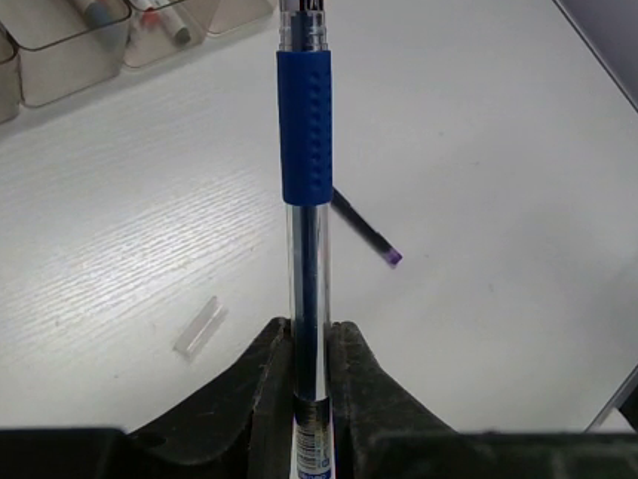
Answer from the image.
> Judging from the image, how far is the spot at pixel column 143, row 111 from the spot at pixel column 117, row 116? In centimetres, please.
About 1.8 centimetres.
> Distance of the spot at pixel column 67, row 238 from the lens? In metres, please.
About 0.366 metres.
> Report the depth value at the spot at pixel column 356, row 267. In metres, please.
About 0.442 metres.
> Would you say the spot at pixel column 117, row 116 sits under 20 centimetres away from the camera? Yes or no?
No.
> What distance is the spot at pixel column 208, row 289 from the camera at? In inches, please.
About 15.3 inches.
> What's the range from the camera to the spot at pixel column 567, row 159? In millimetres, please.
About 602 millimetres.
